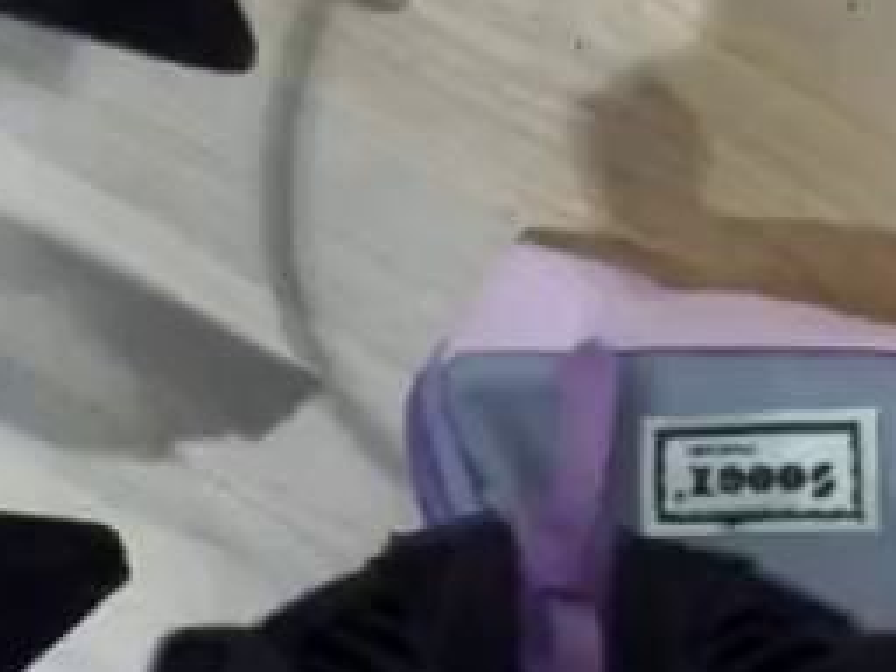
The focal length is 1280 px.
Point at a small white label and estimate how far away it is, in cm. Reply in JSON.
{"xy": [775, 470], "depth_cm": 21.9}
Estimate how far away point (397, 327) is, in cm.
26.5
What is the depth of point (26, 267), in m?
0.271
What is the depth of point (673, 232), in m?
0.248
